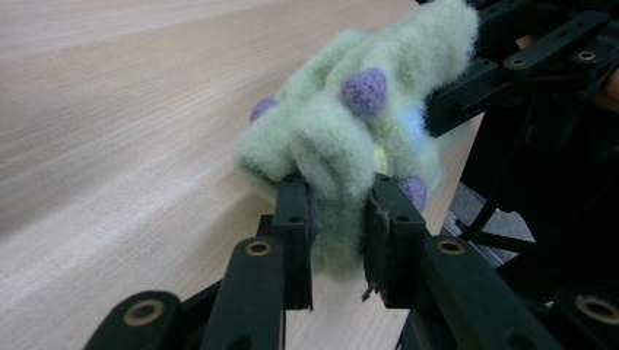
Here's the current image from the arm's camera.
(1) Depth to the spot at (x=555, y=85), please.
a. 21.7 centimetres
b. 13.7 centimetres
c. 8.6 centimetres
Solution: b.
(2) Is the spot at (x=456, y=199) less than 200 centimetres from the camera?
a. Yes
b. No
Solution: a.
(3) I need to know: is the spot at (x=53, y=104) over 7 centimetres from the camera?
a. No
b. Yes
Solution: b.
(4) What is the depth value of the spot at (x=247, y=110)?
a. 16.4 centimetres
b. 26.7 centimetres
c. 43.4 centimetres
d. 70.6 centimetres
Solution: a.
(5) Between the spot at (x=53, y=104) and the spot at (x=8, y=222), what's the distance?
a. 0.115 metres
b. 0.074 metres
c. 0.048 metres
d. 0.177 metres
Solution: c.
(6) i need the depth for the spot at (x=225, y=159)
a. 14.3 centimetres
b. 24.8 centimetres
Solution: a.
